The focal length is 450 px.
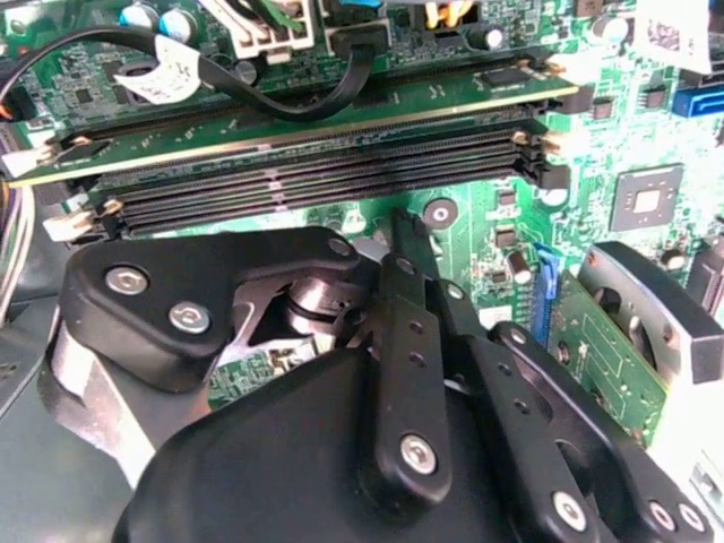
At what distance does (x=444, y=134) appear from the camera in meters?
0.14

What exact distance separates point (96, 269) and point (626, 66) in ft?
0.49

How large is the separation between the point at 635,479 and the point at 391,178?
3.93 inches

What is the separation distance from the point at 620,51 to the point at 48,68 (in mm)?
165

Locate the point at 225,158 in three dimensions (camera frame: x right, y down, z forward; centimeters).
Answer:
(-4.1, -3.4, 13.7)

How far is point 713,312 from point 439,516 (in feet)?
0.54

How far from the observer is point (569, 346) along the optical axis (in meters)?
0.16

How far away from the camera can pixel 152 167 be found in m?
0.14

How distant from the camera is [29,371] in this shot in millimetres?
140

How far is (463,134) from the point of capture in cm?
13.8

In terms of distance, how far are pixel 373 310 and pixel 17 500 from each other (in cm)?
11.7

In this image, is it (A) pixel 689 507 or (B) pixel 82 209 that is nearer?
(A) pixel 689 507

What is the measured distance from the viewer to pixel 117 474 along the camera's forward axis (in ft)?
0.56

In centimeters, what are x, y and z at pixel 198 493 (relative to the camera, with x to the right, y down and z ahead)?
(-2.0, 2.8, 5.4)

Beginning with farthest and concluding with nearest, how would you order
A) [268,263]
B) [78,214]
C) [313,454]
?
[78,214] → [268,263] → [313,454]

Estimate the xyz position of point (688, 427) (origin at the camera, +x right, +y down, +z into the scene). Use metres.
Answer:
(0.083, 0.040, 0.113)

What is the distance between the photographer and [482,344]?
101 millimetres

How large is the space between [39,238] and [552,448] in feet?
0.60

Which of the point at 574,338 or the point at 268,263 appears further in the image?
the point at 574,338

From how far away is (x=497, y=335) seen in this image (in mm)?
116

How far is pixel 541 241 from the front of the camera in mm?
165

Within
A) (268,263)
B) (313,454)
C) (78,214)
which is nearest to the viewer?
(313,454)

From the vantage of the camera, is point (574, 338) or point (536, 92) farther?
point (574, 338)
